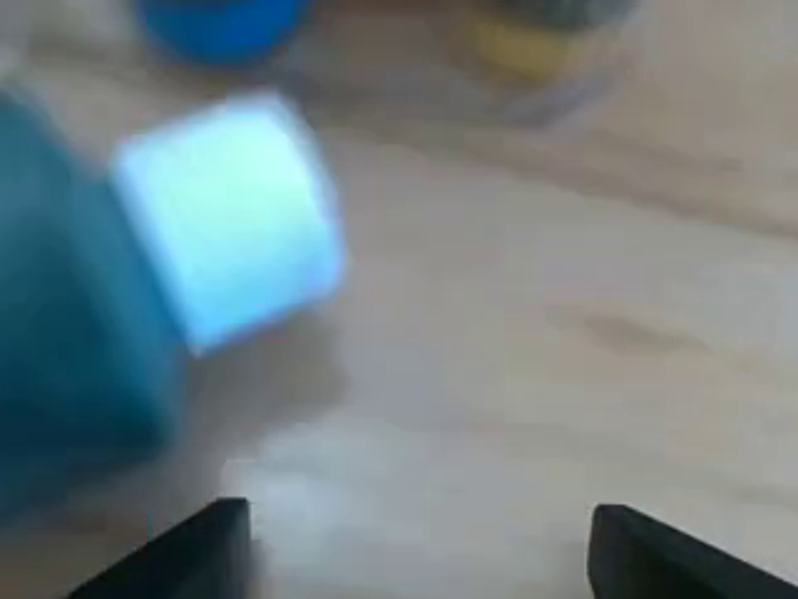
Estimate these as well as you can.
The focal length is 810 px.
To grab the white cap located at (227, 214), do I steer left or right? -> left
